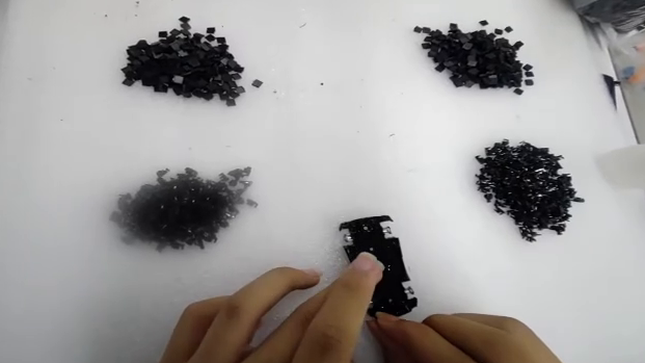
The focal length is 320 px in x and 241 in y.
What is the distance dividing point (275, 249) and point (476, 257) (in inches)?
4.68

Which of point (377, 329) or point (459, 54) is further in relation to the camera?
point (459, 54)

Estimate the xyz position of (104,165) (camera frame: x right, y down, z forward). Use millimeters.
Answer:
(-125, -12, 173)

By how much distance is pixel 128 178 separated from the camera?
17.4 centimetres

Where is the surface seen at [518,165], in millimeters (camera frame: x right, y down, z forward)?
(123, -14, 216)

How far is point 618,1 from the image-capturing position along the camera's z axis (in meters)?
0.248

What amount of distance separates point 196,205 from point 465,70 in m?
0.213

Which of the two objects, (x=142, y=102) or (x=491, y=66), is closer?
(x=142, y=102)

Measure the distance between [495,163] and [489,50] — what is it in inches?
4.17

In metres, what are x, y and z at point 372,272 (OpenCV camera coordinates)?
(0.021, 0.054, 0.150)

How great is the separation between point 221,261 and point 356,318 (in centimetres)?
8.2

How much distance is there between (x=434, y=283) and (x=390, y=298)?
28 mm

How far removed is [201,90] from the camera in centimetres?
19.0

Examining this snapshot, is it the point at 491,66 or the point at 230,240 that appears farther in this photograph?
the point at 491,66

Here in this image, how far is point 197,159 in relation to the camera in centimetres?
18.4

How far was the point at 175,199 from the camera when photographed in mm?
165

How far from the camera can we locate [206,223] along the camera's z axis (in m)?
0.176

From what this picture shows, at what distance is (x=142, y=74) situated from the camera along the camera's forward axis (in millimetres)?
185

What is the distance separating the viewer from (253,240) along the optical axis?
0.596 ft

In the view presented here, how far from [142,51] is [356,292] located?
21.3 cm

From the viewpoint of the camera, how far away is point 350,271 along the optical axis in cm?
14.8
